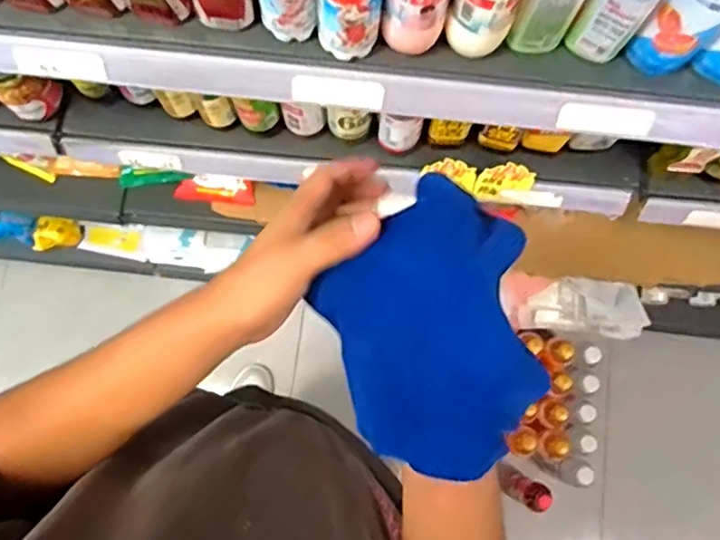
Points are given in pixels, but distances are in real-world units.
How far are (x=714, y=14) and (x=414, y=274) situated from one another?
0.395m

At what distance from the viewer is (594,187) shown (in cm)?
91.5

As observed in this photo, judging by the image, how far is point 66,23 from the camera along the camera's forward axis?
63.2 centimetres

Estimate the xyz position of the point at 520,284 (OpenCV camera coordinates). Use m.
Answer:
(0.344, 0.030, 1.316)

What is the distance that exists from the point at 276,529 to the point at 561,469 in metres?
1.116

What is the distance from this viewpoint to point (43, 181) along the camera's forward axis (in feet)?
3.970

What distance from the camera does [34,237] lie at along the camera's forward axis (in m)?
1.376

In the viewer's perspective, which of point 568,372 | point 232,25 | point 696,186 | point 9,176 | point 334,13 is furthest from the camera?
point 568,372

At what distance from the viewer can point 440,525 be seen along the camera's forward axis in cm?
40.4

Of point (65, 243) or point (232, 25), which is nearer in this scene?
point (232, 25)

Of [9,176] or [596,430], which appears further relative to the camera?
[596,430]

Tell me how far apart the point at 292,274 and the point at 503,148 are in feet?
1.927

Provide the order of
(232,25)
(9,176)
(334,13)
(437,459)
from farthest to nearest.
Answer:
1. (9,176)
2. (232,25)
3. (334,13)
4. (437,459)

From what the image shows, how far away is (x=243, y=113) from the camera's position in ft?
2.732

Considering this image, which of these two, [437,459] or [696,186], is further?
[696,186]

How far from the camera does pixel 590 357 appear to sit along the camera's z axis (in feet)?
4.403

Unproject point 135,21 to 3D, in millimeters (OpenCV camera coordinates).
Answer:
(-237, -262, 632)

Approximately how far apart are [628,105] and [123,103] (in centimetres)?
69.8

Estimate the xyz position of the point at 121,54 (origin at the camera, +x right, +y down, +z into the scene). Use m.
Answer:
(-0.253, -0.228, 0.635)

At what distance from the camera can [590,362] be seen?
1.344 meters

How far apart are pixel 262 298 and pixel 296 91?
34.5 centimetres

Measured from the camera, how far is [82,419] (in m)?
0.413

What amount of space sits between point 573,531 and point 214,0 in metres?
1.499
